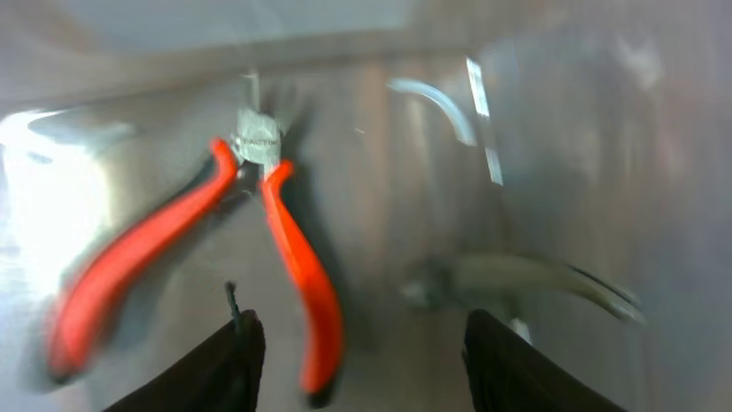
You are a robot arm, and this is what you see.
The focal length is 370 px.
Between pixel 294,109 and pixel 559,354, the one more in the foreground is pixel 294,109.
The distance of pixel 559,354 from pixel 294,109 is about 14.9 centimetres.
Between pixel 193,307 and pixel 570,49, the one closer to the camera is pixel 193,307.
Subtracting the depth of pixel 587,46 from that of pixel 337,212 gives -2.2 centimetres.
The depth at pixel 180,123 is 12.1 centimetres.
